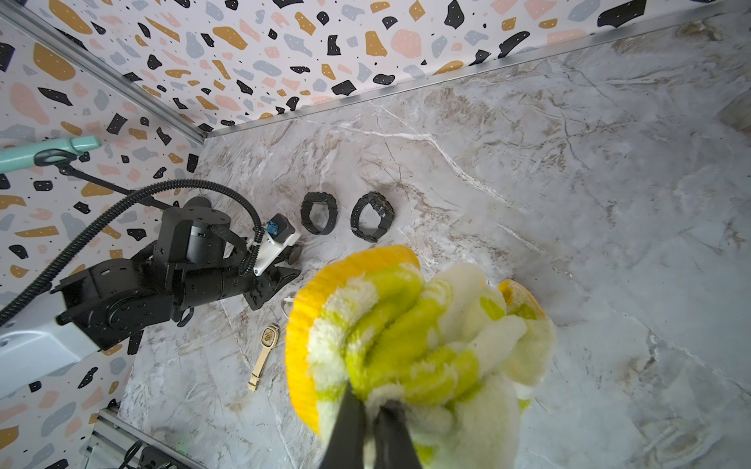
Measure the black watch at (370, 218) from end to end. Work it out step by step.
True size ≈ 8.6 cm
Endpoints: (360, 237), (383, 196)
Apparent size = √((383 - 360)² + (237 - 196)²) = 47 px
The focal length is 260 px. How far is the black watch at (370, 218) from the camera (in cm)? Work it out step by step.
Depth = focal length · true size / apparent size = 260 · 8.6 / 47 = 47.6 cm
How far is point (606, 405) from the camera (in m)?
0.29
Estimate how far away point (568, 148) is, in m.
0.39
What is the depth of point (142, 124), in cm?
72.0
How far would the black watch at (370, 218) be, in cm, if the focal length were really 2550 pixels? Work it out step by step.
Depth = focal length · true size / apparent size = 2550 · 8.6 / 47 = 466.6 cm
